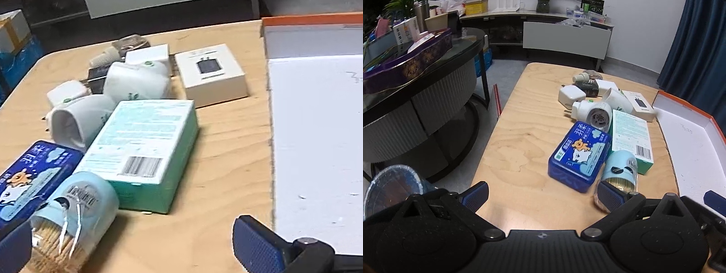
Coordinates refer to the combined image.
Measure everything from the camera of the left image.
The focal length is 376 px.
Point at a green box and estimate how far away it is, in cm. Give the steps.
Pixel: (149, 147)
Edges: (99, 132), (186, 166)
Apparent size = √((186 - 99)² + (166 - 132)²) = 93 px
Actual size ≈ 7.2 cm
Depth = focal length × actual size / apparent size = 376 × 7.2 / 93 = 29.1 cm
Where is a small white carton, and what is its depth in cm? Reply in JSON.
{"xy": [209, 74], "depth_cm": 33.7}
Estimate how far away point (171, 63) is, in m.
0.399
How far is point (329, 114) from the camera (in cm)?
28.3
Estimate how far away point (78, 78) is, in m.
0.464
